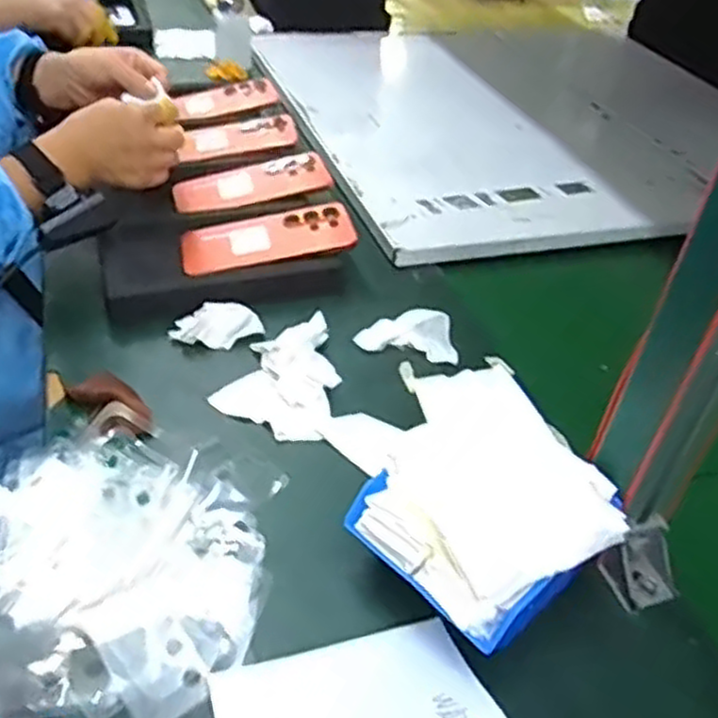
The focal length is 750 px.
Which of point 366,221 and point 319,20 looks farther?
point 319,20

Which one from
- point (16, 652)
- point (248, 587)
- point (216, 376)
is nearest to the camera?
point (16, 652)

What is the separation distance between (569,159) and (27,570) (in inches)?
33.33

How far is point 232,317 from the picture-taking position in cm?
67.8

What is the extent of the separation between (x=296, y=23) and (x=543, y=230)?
29.47 inches

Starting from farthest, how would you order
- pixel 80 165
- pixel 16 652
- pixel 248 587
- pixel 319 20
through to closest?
1. pixel 319 20
2. pixel 80 165
3. pixel 248 587
4. pixel 16 652

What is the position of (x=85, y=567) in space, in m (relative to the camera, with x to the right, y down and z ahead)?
(-0.172, 0.131, 0.472)

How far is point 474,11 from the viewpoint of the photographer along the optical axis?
1691mm

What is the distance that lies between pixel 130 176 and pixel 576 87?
1133 millimetres

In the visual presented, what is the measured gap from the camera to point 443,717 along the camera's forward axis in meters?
0.405

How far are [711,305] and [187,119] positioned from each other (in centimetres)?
74.4

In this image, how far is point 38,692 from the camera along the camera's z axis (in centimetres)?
41.9

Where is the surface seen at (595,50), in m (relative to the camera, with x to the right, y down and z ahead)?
(0.487, -0.637, 1.555)

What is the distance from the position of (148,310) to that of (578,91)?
1.205 meters

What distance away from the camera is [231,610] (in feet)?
1.534

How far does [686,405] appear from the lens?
431 mm

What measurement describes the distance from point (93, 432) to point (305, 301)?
253 millimetres

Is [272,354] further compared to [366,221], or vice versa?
[366,221]

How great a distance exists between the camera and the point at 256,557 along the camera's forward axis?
1.662ft

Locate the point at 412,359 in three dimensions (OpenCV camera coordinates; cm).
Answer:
(4.8, 0.0, 67.4)

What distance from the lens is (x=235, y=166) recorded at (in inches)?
34.49

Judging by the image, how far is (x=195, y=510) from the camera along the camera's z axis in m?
0.510

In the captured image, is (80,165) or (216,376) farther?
(80,165)
